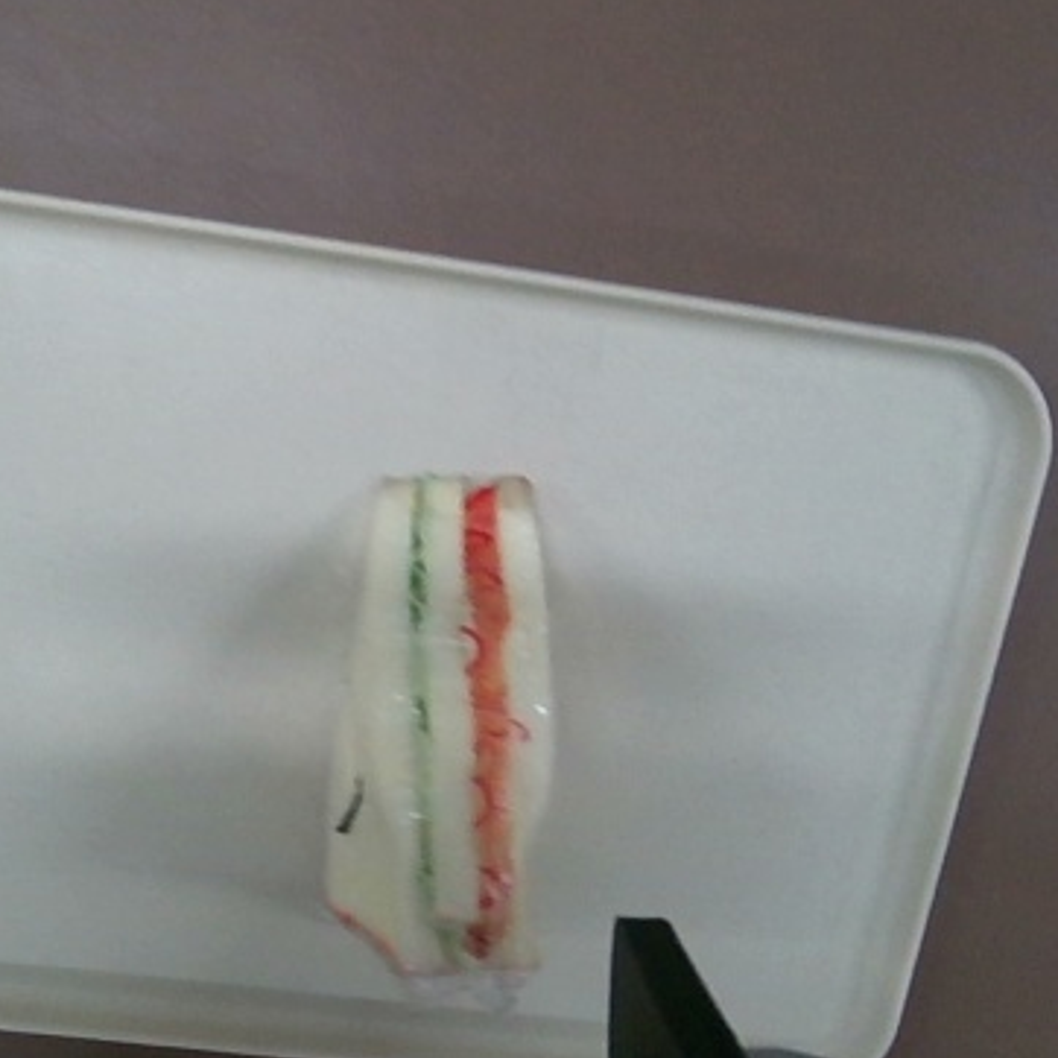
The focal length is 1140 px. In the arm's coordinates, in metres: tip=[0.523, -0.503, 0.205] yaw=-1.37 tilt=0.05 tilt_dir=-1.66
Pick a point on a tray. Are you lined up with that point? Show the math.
Tray: pixel (100, 436)
Where the gripper would land: (295, 621)
Error right in the picture ≈ -0.058 m
Error up in the picture ≈ 0.060 m
Picture right, in the arm's axes = (cos(yaw), sin(yaw)) = (cos(-1.37), sin(-1.37)) = (0.199, -0.980)
Picture up, in the arm's axes = (-sin(yaw), cos(yaw)) = (0.980, 0.199)
Move = error right × picture right + error up × picture up = -0.058 × (0.199, -0.980) + 0.060 × (0.980, 0.199) = (0.047, 0.069) m
New position = tip + move = (0.523, -0.503) + (0.047, 0.069) = (0.570, -0.434) m
Length of the move = √(0.047² + 0.069²) = 0.083 m
Lined up (within 0.02 m)? 0.083 ≥ 0.02, so no
